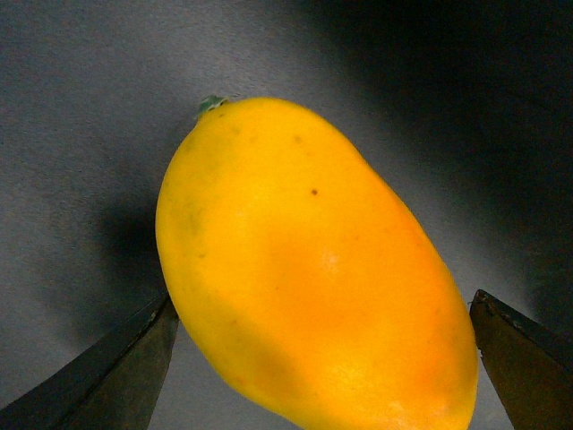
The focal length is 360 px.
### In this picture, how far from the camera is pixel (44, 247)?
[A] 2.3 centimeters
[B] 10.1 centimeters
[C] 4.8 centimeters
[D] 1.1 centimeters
[B]

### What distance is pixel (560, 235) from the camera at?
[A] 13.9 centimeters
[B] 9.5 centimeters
[A]

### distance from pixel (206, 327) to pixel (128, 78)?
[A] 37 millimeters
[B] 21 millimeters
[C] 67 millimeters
[C]

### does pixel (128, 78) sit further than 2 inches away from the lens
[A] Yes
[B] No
[A]

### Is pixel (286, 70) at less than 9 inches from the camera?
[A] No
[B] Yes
[B]

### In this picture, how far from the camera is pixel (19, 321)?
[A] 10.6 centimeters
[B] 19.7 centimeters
[A]

